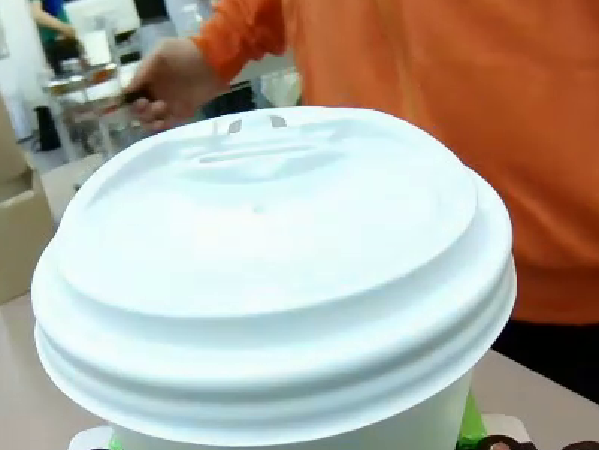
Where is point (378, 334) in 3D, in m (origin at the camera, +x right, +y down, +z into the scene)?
(0.010, 0.014, 0.067)

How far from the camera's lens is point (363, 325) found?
0.07 m

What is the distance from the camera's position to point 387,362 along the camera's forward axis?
6.7cm

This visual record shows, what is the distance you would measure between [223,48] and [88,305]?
1.693ft

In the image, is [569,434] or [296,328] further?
[569,434]

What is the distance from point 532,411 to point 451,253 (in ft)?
0.76

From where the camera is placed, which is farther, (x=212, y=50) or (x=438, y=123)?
(x=212, y=50)

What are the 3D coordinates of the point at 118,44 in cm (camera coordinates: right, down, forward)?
(-167.4, -170.6, 472.6)

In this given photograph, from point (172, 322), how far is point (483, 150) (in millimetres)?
278

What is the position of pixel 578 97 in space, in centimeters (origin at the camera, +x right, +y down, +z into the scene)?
(15.6, -7.0, 27.0)

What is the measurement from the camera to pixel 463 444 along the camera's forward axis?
0.11 metres

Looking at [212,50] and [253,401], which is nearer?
[253,401]

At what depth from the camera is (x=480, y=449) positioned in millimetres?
100

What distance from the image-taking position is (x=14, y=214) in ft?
1.46

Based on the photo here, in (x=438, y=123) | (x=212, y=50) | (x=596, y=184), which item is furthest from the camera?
(x=212, y=50)

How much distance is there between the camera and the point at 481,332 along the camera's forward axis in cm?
7.6

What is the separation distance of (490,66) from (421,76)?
4.5 centimetres

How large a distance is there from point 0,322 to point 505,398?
412mm

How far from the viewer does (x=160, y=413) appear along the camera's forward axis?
0.07 m

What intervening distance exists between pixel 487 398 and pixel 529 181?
4.97 inches

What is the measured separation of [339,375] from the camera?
65 millimetres

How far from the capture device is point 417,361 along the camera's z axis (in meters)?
0.07

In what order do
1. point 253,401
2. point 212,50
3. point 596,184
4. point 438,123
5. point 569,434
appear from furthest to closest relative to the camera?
point 212,50
point 438,123
point 596,184
point 569,434
point 253,401
